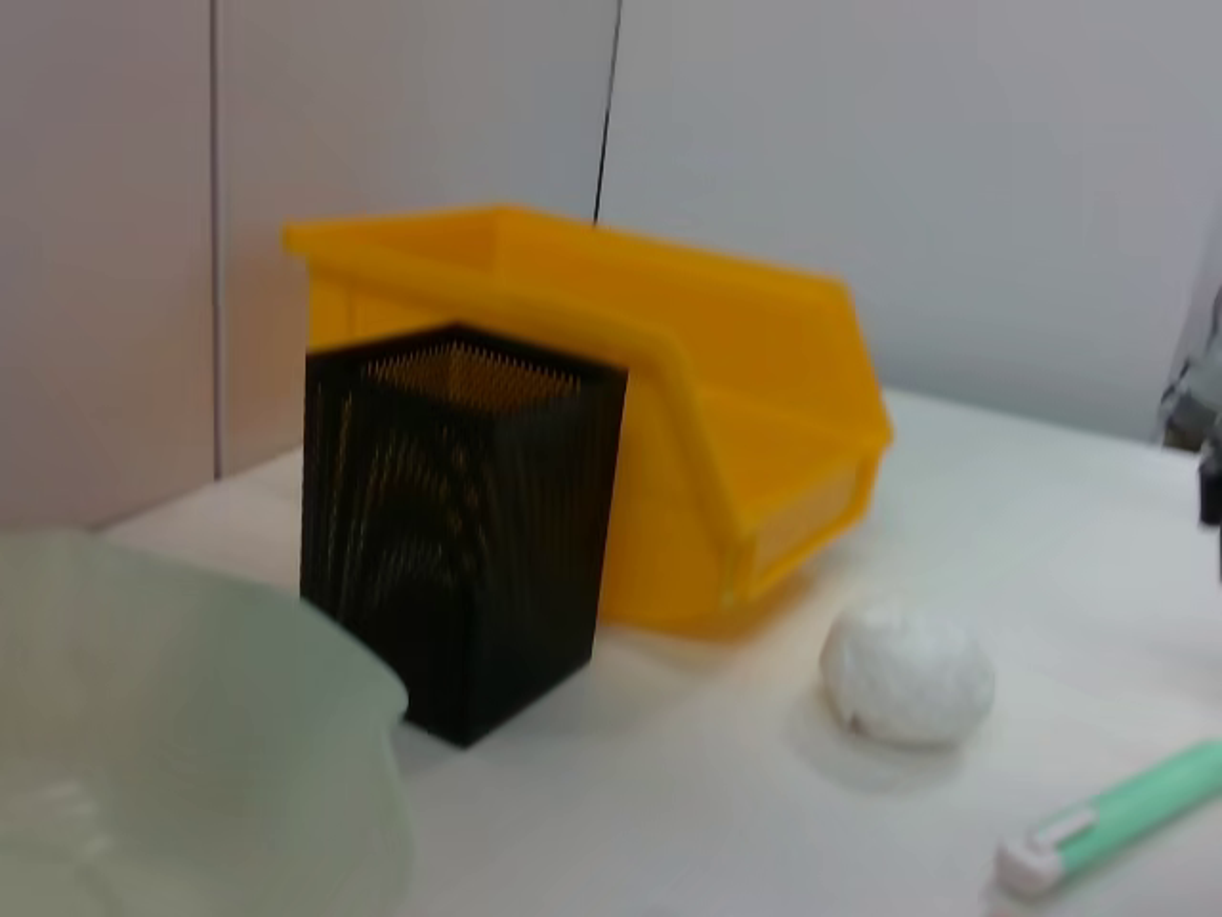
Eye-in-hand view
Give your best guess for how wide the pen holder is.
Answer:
3.8 inches
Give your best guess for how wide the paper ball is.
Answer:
2.1 inches
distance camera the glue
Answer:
13.1 inches
